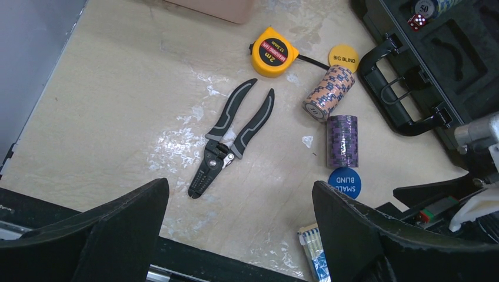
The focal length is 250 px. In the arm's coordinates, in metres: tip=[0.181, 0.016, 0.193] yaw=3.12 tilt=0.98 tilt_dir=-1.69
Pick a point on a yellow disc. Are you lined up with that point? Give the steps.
Yellow disc: at (343, 56)
Where the gripper would land, going straight down: (224, 179)
Gap right in the picture: about 0.172 m
Gap up in the picture: about 0.183 m
Picture right, in the arm's axes = (cos(yaw), sin(yaw)) = (cos(3.12), sin(3.12)) = (-1.000, 0.022)
Picture up, in the arm's axes = (-sin(yaw), cos(yaw)) = (-0.022, -1.000)
Move = gap right * picture right + gap up * picture up = 0.172 * (-1.000, 0.022) + 0.183 * (-0.022, -1.000) = (-0.176, -0.179) m
Target = tip + move = (0.181, 0.016) + (-0.176, -0.179) = (0.005, -0.163) m
Distance to move = sqrt((-0.176)^2 + (-0.179)^2) = 0.251 m
Lined up (within 0.02 m)? 0.251 >= 0.02, so no
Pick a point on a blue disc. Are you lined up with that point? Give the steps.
Blue disc: at (345, 181)
Where the gripper would land, going straight down: (224, 179)
Gap right in the picture: about 0.169 m
Gap up in the picture: about -0.002 m
Picture right, in the arm's axes = (cos(yaw), sin(yaw)) = (cos(3.12), sin(3.12)) = (-1.000, 0.022)
Picture up, in the arm's axes = (-sin(yaw), cos(yaw)) = (-0.022, -1.000)
Move = gap right * picture right + gap up * picture up = 0.169 * (-1.000, 0.022) + (-0.002) * (-0.022, -1.000) = (-0.169, 0.006) m
Target = tip + move = (0.181, 0.016) + (-0.169, 0.006) = (0.012, 0.022) m
Distance to move = sqrt((-0.169)^2 + 0.006^2) = 0.169 m
Lined up (within 0.02 m)? 0.169 >= 0.02, so no
